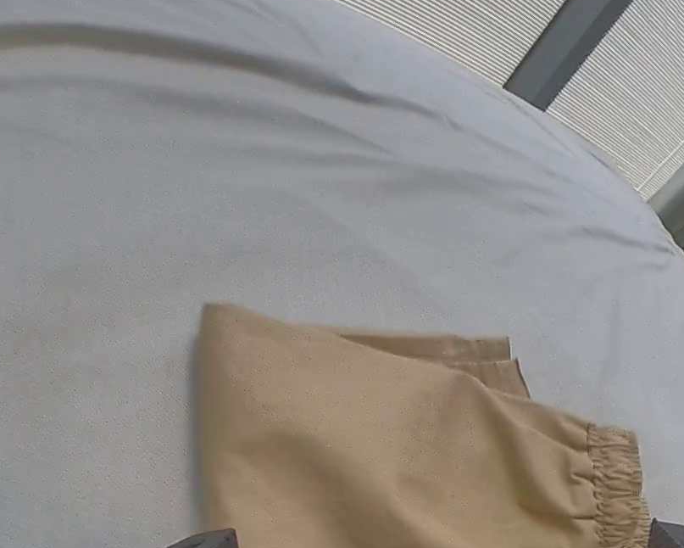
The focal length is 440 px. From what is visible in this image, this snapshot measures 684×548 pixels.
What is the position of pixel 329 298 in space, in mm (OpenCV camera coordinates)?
(-8, 15, 286)

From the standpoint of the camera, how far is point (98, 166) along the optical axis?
279mm

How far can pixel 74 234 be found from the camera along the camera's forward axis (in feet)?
0.782

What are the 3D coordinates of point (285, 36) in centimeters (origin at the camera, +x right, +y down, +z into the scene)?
(-8.9, -33.2, 59.2)

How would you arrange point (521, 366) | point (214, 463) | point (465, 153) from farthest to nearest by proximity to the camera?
point (465, 153)
point (521, 366)
point (214, 463)

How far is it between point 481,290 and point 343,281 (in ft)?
0.444

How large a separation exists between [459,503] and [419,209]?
291 millimetres

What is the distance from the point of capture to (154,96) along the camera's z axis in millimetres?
352

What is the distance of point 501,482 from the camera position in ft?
0.650

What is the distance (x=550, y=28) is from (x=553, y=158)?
1.977 ft

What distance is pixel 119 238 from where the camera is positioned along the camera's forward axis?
9.82 inches

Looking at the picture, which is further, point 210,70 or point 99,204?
point 210,70

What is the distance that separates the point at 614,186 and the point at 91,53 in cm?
113.2

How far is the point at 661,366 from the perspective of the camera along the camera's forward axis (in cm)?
42.9

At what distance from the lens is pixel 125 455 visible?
176 mm

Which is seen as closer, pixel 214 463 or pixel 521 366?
pixel 214 463

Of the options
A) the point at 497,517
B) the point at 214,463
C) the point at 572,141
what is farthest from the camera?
the point at 572,141

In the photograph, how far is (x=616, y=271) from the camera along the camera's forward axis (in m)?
0.560

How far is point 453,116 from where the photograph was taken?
0.673 metres

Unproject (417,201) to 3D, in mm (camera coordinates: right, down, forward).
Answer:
(72, -71, 420)

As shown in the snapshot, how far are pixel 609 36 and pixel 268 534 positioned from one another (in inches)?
56.49

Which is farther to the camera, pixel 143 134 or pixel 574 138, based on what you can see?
pixel 574 138

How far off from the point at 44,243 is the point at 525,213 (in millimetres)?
506
